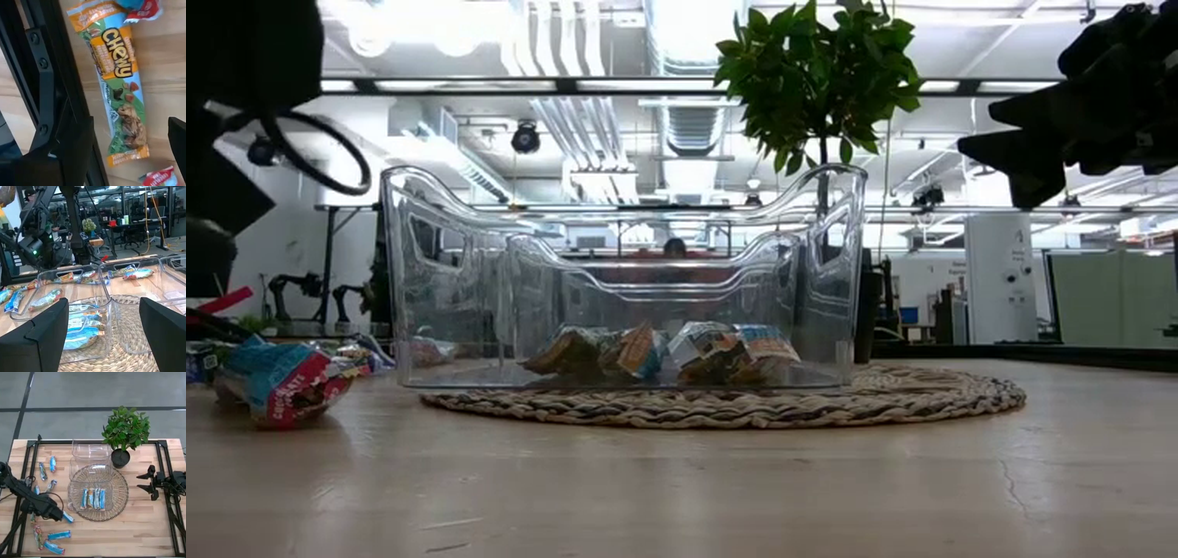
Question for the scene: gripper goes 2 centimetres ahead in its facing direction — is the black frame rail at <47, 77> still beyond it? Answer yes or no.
yes
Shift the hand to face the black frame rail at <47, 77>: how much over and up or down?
6.5 centimetres left, 2.2 centimetres up
